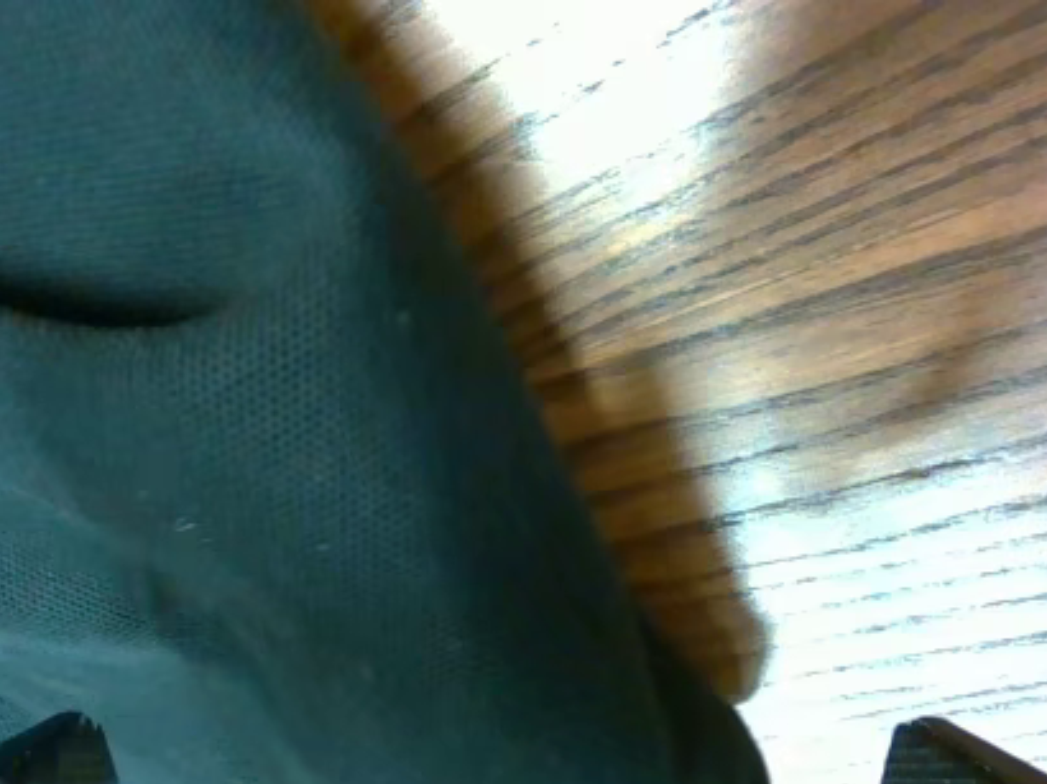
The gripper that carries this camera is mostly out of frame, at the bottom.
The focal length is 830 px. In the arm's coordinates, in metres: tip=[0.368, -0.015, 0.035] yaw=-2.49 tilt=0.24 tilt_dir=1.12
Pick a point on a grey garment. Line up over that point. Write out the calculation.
Grey garment: pixel (126, 473)
Spot straight below the gripper: (530, 630)
Gap right in the image ≈ -0.059 m
Gap up in the image ≈ 0.017 m
Image right, in the arm's axes = (cos(yaw), sin(yaw)) = (cos(-2.49), sin(-2.49)) = (-0.795, -0.606)
Image up, in the arm's axes = (-sin(yaw), cos(yaw)) = (0.606, -0.795)
Move = gap right * image right + gap up * image up = -0.059 * (-0.795, -0.606) + 0.017 * (0.606, -0.795) = (0.057, 0.022) m
Target = tip + move = (0.368, -0.015) + (0.057, 0.022) = (0.425, 0.007) m
Length of the move = sqrt(0.057^2 + 0.022^2) = 0.061 m
Lined up before moving (within 0.02 m)? 0.061 >= 0.02, so no
